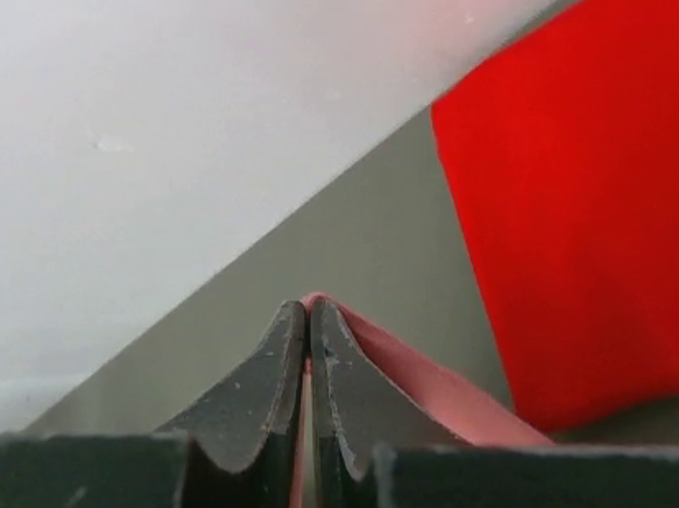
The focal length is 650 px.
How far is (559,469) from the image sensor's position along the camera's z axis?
1.33 inches

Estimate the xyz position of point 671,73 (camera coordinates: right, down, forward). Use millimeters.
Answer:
(162, -88, 311)

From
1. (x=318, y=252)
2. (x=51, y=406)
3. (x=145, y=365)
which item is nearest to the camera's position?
(x=318, y=252)

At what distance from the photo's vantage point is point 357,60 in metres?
0.38

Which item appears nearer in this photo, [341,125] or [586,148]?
[586,148]

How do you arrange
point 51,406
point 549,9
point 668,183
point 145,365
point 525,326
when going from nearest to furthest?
point 668,183 < point 525,326 < point 549,9 < point 145,365 < point 51,406

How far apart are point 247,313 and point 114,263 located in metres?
0.11

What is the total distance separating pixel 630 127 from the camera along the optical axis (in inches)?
12.59

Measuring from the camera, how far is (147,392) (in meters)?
0.62

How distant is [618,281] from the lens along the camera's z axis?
1.027 feet

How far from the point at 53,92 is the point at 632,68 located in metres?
0.30

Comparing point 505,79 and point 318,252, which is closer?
point 505,79

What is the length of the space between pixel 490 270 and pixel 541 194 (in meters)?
0.05

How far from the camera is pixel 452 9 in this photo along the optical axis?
36.6 centimetres

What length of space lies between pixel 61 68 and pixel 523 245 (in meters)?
0.26

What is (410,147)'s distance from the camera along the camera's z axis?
44.3 cm

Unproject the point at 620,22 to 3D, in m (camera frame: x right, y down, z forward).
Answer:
(0.147, -0.121, 0.332)

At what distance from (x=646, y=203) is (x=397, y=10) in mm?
166

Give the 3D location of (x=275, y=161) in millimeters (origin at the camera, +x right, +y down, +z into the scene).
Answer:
(-45, -65, 451)

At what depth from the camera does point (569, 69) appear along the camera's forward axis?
345 mm

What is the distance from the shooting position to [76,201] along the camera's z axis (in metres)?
0.43

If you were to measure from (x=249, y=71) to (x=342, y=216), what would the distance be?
14.6 centimetres

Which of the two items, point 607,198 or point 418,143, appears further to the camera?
point 418,143
